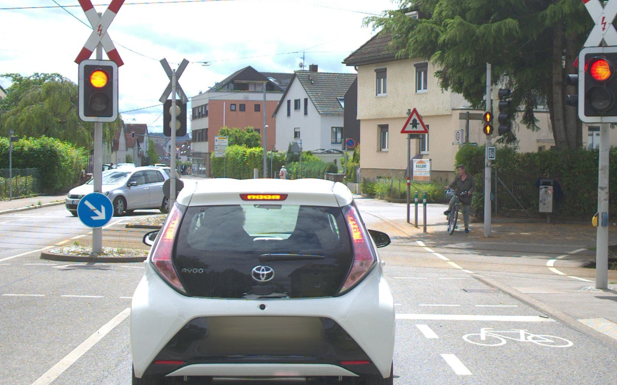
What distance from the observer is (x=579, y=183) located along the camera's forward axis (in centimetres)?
2953

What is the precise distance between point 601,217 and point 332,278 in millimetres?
23783

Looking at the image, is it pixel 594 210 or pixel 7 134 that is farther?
pixel 7 134

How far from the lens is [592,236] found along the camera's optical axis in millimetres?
27014

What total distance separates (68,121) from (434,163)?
31.3 meters

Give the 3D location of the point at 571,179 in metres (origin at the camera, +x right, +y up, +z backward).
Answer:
(6.77, 0.33, -29.67)

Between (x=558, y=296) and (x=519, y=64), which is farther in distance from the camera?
(x=519, y=64)

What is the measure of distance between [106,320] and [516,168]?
2049 centimetres

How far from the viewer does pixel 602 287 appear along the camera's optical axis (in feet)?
52.9

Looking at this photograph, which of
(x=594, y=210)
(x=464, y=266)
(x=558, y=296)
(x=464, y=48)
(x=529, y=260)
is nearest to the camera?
(x=558, y=296)

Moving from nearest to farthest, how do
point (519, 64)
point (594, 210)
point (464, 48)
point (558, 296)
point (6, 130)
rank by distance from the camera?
1. point (558, 296)
2. point (464, 48)
3. point (594, 210)
4. point (519, 64)
5. point (6, 130)

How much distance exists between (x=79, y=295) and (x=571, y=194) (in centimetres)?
1832

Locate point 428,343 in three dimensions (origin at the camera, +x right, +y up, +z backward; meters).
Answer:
(1.09, -1.36, -10.42)

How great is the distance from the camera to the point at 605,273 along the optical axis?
20.0 meters

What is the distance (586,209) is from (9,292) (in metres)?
18.9

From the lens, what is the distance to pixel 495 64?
3006cm

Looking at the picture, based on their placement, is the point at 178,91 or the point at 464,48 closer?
the point at 464,48

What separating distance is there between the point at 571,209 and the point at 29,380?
76.0ft

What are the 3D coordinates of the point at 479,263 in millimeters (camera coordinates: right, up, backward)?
(3174, -1308, -21391)

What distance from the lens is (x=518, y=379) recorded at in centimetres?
868

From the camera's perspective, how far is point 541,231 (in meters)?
28.2

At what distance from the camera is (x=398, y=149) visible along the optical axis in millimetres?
57551

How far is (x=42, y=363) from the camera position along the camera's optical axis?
29.3 ft
